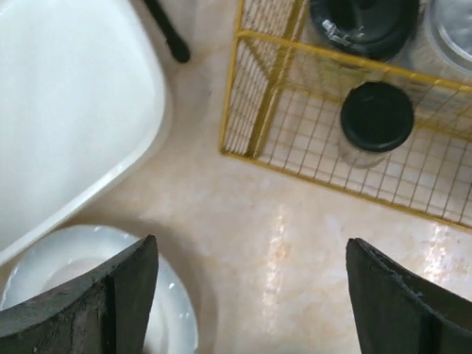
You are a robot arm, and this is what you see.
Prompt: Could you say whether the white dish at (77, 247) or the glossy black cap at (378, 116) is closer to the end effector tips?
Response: the glossy black cap

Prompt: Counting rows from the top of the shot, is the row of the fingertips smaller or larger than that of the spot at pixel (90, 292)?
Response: smaller

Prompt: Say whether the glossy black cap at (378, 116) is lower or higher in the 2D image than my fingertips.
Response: higher

